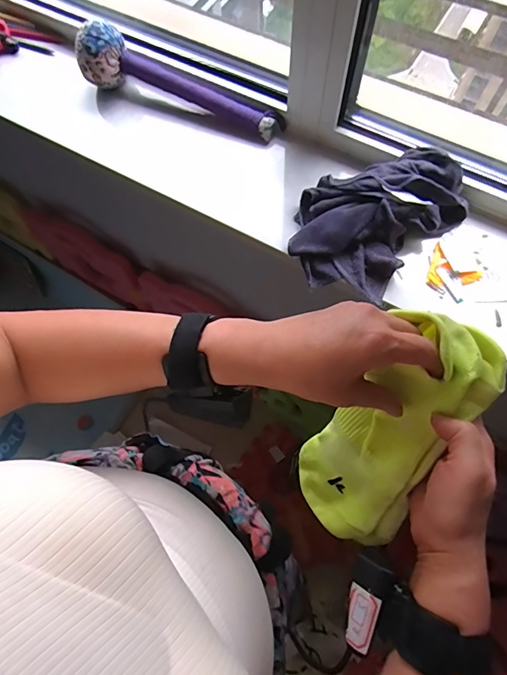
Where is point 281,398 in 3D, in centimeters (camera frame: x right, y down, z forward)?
(9.2, 19.7, 131.3)

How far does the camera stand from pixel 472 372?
1.016ft

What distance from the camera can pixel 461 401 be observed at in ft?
1.065

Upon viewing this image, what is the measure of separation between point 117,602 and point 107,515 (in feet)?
0.133

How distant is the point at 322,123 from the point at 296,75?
0.069 metres

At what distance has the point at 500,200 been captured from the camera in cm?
51.5

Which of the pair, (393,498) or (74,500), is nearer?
(74,500)

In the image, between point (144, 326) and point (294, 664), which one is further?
point (294, 664)

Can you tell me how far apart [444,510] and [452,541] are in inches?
0.83

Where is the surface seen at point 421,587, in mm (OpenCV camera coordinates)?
(122, 182, 294)

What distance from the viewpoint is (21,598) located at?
0.166 meters

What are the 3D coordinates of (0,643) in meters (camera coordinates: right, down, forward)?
(-0.092, 0.112, 0.148)

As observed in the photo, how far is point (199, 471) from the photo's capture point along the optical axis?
43.4 centimetres

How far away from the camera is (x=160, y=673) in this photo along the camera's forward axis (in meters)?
0.185

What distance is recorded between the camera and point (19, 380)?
0.306 m

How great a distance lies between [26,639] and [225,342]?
19.5cm

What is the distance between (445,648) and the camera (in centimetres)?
27.1

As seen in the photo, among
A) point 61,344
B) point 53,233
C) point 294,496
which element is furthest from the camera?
point 294,496

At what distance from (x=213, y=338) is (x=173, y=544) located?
0.150m

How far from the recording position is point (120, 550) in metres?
0.207

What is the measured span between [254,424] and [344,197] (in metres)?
0.995

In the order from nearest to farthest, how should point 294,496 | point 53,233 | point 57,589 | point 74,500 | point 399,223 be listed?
point 57,589
point 74,500
point 399,223
point 53,233
point 294,496

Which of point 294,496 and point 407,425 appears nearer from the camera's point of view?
point 407,425
